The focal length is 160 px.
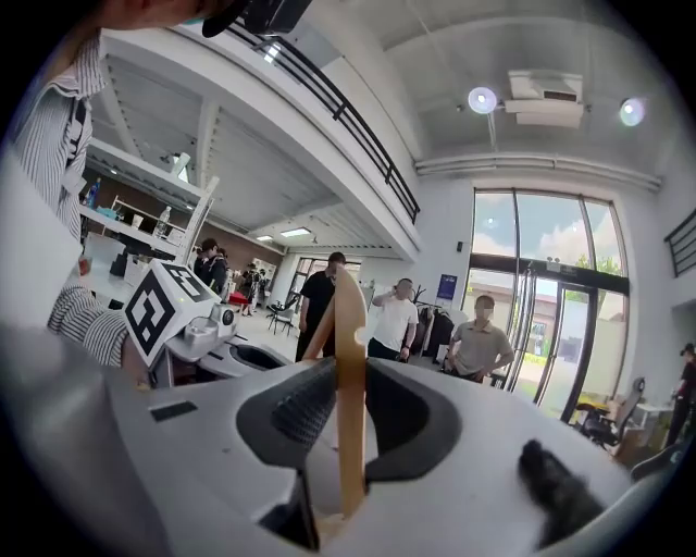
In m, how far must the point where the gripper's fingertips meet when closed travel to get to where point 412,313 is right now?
1.914

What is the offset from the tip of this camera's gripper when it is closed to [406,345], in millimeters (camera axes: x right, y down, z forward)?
(620, 740, 1676)

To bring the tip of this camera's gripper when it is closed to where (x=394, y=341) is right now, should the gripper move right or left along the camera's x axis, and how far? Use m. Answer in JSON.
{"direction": "right", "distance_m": 0.464}

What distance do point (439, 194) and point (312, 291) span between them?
3798mm

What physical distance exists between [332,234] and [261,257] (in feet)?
10.606

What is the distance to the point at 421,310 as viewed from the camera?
275.5 cm

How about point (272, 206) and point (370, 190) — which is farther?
point (272, 206)

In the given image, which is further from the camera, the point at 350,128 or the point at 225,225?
the point at 225,225

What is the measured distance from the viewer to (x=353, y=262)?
453.5 centimetres

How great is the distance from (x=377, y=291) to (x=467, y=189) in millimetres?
3144

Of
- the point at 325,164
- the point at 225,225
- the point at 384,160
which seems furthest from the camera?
the point at 225,225

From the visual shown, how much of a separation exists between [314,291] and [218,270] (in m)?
1.352

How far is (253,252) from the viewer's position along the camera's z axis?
17.984ft

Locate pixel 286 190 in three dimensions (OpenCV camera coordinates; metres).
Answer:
(-1.154, -1.493, 2.519)

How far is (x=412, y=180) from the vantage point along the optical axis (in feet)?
11.751

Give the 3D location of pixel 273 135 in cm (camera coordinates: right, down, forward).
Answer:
(-74.2, -131.8, 114.6)

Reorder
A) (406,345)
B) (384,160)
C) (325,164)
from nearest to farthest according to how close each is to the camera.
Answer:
(325,164), (406,345), (384,160)

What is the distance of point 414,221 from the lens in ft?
11.881

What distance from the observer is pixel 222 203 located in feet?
12.118

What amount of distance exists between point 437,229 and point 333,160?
270.3cm

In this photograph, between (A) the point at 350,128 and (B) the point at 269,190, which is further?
(B) the point at 269,190

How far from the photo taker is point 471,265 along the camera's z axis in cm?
286.8

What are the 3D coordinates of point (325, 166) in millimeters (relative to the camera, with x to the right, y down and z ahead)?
(-286, -1135, 1486)

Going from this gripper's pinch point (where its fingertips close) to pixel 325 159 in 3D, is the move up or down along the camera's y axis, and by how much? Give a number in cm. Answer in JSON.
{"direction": "up", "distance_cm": 126.4}

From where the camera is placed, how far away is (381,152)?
247.8 cm

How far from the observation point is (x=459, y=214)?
306.2 centimetres

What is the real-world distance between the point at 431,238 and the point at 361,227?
5.001ft
